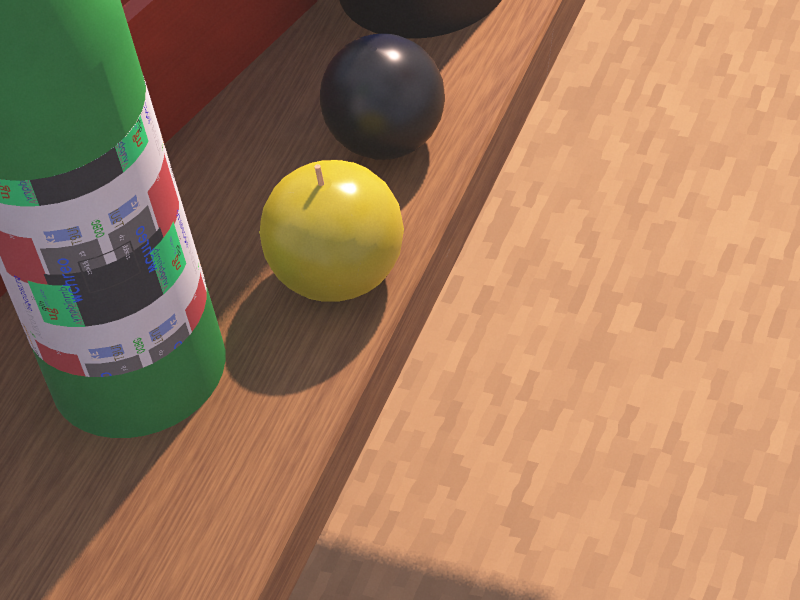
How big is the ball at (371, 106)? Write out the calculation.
Physical size ~ 5.6 cm
Edges: (338, 140), (426, 52)
Size in the image = sqrt((426 - 338)**2 + (140 - 52)**2) = 124 px
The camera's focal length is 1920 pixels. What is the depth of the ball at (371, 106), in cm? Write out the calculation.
Distance from the camera = focal length * physical size / size in the image = 1920 * 5.6 / 124 = 86.7 cm
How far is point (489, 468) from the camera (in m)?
1.610
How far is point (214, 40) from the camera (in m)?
0.913
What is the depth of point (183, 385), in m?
0.785
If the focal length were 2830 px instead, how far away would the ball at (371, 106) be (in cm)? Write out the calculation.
Distance from the camera = focal length * physical size / size in the image = 2830 * 5.6 / 124 = 127.8 cm
